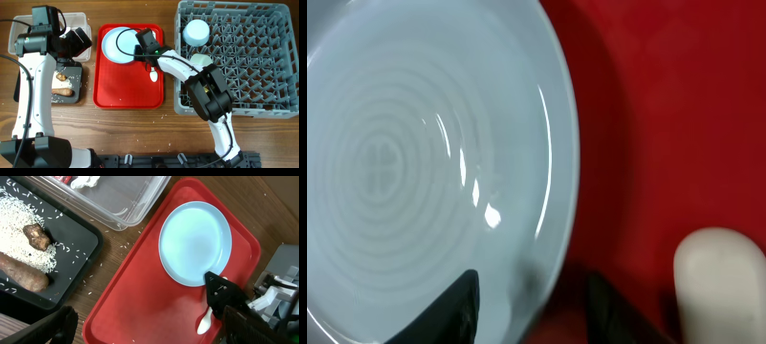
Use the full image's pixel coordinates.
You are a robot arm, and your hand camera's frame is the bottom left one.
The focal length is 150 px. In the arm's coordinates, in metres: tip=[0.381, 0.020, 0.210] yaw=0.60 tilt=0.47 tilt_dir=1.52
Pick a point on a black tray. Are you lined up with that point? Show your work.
Black tray: pixel (75, 270)
Where the gripper would land: (116, 267)
Gap right in the image: about -0.077 m
Gap up in the image: about -0.002 m
Image right, in the arm's axes = (cos(yaw), sin(yaw)) = (cos(0.60), sin(0.60)) = (0.825, 0.565)
Image up, in the arm's axes = (-sin(yaw), cos(yaw)) = (-0.565, 0.825)
Move = gap right * image right + gap up * image up = -0.077 * (0.825, 0.565) + (-0.002) * (-0.565, 0.825) = (-0.062, -0.045) m
Target = tip + move = (0.381, 0.020) + (-0.062, -0.045) = (0.319, -0.025) m
Length of the move = sqrt((-0.062)^2 + (-0.045)^2) = 0.077 m
Lined up (within 0.02 m)? 0.077 >= 0.02, so no
